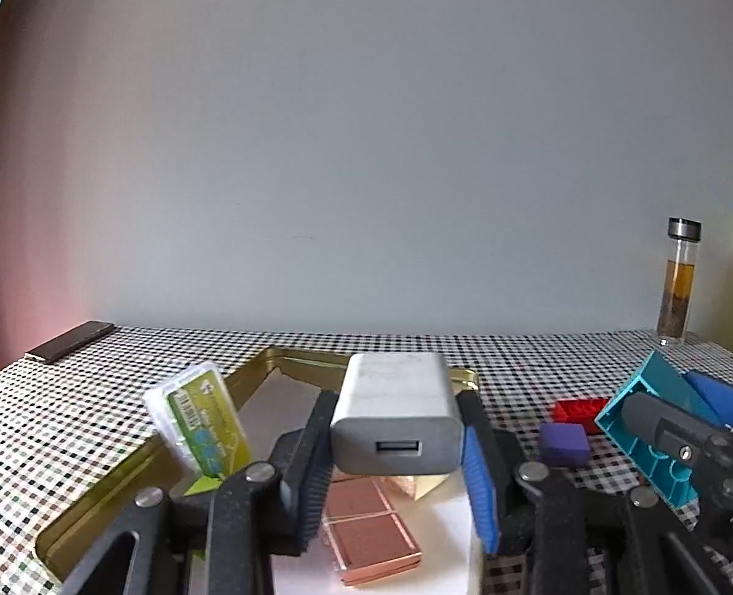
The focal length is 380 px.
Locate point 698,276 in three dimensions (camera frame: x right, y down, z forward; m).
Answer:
(0.640, -0.045, 0.518)

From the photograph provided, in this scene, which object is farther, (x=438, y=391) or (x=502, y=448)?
(x=438, y=391)

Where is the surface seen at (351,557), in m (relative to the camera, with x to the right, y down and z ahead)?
(-0.010, 0.129, 0.154)

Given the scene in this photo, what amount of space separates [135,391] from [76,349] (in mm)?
200

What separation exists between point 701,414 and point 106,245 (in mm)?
749

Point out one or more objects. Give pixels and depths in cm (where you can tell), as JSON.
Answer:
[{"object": "purple cube", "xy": [565, 442], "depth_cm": 24.6}, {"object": "white USB charger", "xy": [396, 414], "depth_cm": 9.8}, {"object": "gold tray", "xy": [99, 507]}, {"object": "green-and-white pack", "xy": [200, 419], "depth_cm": 20.4}, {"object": "copper-pink palette", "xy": [367, 524], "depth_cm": 17.7}, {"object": "dark flat bar", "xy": [69, 340]}]

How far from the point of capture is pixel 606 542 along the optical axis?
5.6cm

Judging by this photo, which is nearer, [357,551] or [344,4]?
[357,551]

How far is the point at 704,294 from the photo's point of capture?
52.4 cm

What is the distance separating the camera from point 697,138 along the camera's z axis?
455 mm

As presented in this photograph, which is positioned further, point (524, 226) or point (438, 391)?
point (524, 226)

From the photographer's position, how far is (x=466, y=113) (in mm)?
476

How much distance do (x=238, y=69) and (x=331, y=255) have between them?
0.33m

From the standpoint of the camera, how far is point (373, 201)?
512 mm

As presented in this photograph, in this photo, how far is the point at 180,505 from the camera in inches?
2.75

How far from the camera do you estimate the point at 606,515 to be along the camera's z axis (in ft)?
0.19

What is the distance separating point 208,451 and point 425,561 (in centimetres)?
14.2

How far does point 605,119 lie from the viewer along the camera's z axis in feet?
1.52
